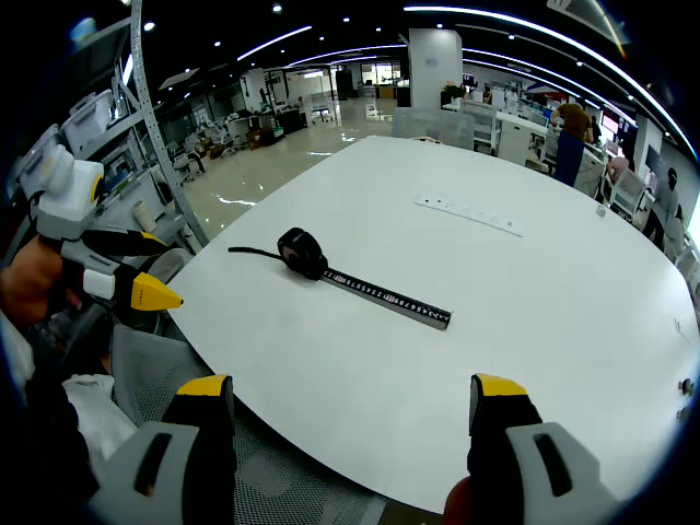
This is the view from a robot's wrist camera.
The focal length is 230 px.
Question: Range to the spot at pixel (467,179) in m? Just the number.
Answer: 0.66

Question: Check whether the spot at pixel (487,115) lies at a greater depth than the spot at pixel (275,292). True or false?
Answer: true

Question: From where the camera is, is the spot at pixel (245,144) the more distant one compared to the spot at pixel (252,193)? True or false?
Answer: true

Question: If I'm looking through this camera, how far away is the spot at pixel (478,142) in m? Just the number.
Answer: 2.27

